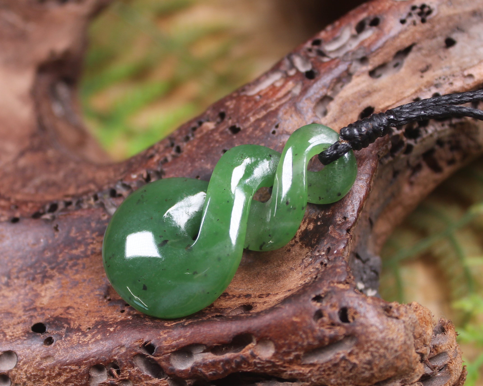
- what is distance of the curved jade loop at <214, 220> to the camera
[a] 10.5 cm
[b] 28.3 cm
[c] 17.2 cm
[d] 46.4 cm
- [a]
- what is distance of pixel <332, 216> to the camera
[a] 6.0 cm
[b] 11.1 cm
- [b]
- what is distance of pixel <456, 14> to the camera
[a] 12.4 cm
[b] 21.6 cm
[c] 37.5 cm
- [a]
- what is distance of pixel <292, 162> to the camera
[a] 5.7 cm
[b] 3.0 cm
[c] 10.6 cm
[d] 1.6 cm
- [c]
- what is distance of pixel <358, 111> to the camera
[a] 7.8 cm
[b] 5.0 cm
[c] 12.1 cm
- [c]
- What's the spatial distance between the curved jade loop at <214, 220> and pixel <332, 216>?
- 2.1 cm
